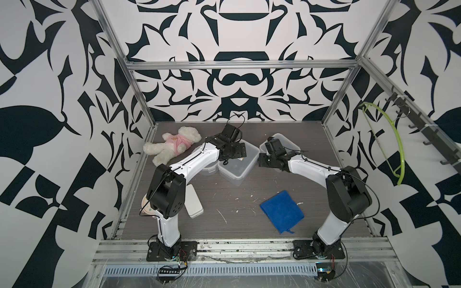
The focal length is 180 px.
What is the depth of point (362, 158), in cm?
92.8
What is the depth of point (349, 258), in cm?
73.8
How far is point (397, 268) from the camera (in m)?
0.722
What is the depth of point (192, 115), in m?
1.224
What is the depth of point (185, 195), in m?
0.507
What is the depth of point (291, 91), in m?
1.103
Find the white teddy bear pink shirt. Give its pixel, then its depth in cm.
(171, 145), 100.0 cm
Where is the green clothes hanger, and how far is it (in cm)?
(396, 174), 70.8 cm
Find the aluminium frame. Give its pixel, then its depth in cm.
(376, 249), 77.4 cm
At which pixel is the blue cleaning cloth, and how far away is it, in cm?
(283, 211), 85.1 cm
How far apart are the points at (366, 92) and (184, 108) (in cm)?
101.9
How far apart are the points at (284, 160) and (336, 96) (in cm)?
70.2
